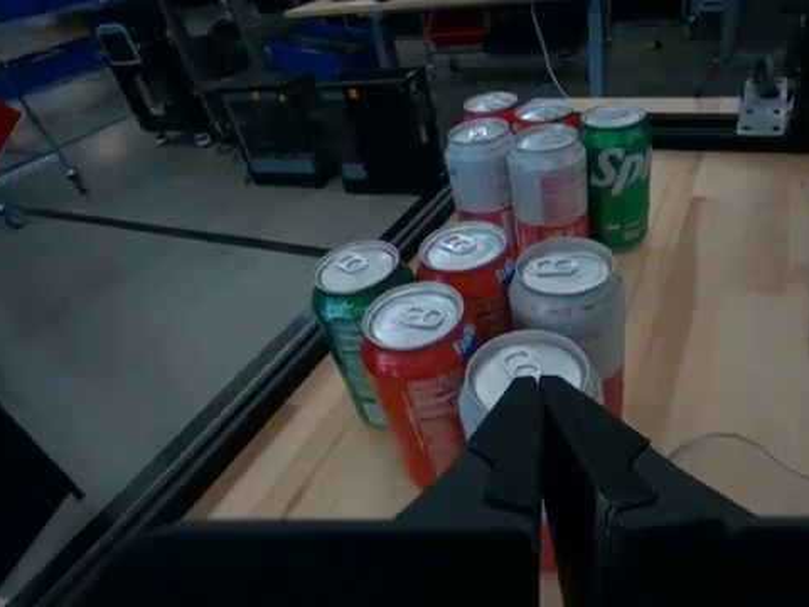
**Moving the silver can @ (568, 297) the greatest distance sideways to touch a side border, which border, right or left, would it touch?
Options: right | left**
left

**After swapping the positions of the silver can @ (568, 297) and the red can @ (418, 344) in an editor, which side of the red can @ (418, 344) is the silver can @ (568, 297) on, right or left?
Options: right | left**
left

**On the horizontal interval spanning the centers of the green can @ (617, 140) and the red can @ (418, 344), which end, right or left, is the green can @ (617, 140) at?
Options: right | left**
right

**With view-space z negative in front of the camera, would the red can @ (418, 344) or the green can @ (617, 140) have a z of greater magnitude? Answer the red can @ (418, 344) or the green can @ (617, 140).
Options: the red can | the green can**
the green can

